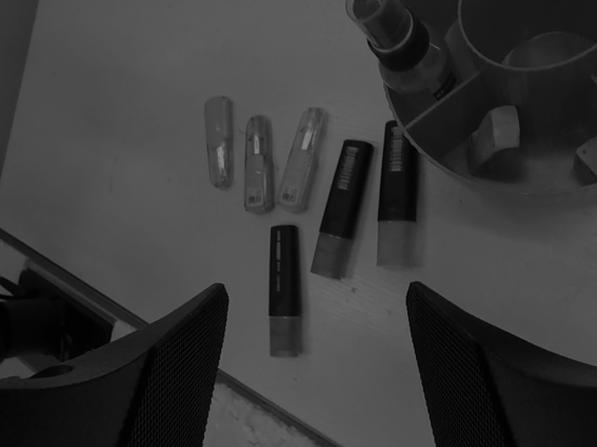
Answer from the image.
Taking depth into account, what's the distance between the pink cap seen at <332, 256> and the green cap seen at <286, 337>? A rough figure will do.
around 0.08 m
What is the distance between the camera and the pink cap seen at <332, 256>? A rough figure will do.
around 0.31 m
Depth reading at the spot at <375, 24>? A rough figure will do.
around 0.15 m
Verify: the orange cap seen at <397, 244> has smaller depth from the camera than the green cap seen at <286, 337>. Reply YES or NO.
YES
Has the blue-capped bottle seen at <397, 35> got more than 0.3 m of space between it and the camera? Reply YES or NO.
NO
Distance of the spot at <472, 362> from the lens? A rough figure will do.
around 0.08 m
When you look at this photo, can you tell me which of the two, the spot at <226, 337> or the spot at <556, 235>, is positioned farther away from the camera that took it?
the spot at <226, 337>
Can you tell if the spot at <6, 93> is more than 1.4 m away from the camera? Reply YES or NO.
NO
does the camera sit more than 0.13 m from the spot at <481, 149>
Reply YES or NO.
YES
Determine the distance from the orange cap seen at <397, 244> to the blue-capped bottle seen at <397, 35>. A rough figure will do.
around 0.15 m
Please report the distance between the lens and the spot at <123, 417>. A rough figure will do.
around 0.07 m
